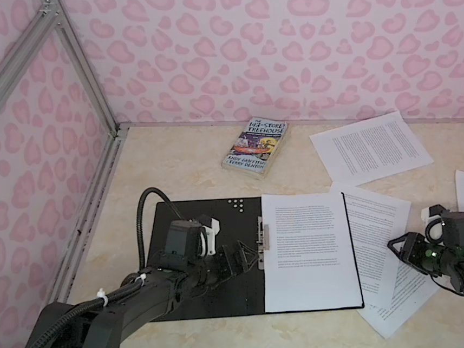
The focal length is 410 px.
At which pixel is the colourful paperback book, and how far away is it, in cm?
(253, 150), 113.3 cm
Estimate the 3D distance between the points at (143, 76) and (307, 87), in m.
0.47
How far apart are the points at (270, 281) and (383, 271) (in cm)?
25.8
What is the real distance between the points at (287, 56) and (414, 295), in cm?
67.5
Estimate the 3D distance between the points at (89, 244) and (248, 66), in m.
0.61
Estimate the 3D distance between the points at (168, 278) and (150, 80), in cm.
67.6
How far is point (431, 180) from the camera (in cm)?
110.2
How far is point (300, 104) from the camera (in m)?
1.23
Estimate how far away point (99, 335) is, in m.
0.45
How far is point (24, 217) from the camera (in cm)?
87.6
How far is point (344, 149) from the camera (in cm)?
116.7
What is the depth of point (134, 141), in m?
1.20
